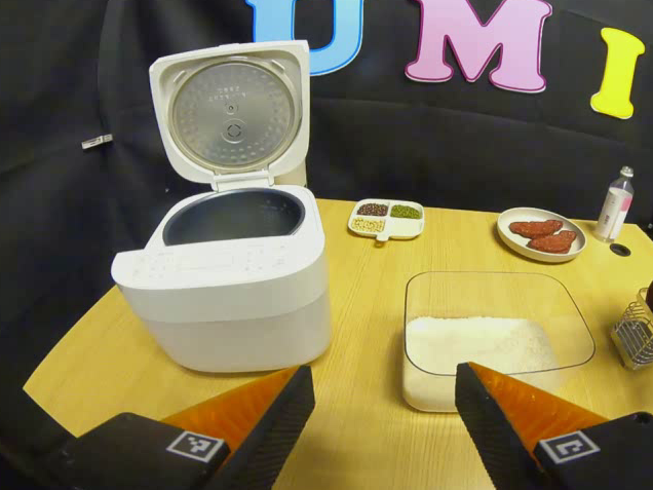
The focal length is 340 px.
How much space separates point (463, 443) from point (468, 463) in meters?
0.030

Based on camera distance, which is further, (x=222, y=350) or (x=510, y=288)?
(x=510, y=288)

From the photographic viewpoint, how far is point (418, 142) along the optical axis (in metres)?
0.730

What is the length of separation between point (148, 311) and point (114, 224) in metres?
0.801

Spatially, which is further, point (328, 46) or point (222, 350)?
point (328, 46)

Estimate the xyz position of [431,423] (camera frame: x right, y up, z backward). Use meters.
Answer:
(0.106, -0.229, -0.302)

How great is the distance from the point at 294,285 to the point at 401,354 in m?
0.205

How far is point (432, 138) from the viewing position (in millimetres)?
716

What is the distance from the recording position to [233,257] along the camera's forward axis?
0.959 feet

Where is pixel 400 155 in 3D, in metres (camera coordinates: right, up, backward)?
(0.179, 0.249, -0.763)

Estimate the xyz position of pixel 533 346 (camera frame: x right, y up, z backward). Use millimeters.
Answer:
(259, -157, -344)

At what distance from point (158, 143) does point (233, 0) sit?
0.500 metres

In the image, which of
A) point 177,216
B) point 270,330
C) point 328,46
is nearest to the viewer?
point 270,330

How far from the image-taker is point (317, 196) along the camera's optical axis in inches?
34.38

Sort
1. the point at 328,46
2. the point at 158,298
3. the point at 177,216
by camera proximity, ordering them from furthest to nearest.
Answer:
the point at 328,46 > the point at 177,216 > the point at 158,298

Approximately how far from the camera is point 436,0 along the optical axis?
51.1cm

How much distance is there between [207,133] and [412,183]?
530 mm

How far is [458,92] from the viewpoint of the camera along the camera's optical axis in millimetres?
633

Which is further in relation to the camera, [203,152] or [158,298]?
[203,152]

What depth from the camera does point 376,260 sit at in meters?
0.590

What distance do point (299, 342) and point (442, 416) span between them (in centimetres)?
18.6

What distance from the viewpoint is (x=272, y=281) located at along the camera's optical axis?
0.916ft

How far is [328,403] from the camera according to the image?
0.343 metres
